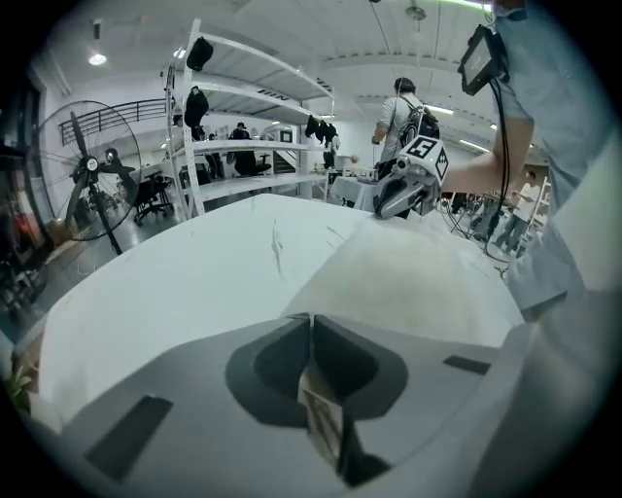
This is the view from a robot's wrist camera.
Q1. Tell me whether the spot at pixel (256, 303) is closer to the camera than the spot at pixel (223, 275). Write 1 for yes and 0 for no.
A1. 1

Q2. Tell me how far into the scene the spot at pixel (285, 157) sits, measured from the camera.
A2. ~518.8 cm

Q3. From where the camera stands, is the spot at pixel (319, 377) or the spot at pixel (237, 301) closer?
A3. The spot at pixel (319, 377)

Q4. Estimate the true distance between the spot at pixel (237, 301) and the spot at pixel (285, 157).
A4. ~621.7 cm

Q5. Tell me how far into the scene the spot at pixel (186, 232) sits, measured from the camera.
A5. ~25.6 cm

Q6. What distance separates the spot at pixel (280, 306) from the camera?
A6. ~13.7 cm

